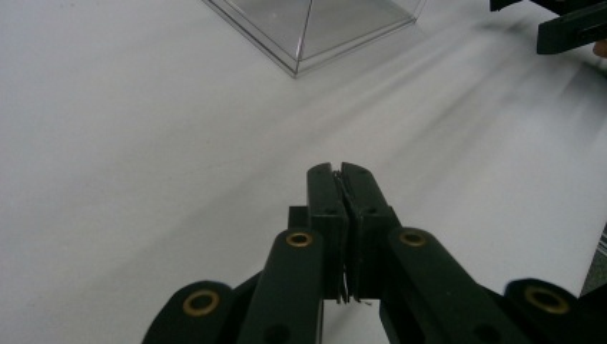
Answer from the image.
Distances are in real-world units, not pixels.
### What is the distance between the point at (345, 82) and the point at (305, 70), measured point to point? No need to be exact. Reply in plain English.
Somewhere around 1 inch.

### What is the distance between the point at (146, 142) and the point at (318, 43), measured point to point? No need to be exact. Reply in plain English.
Somewhere around 6 inches.

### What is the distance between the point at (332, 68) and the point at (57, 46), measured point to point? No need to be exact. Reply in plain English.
Somewhere around 7 inches.

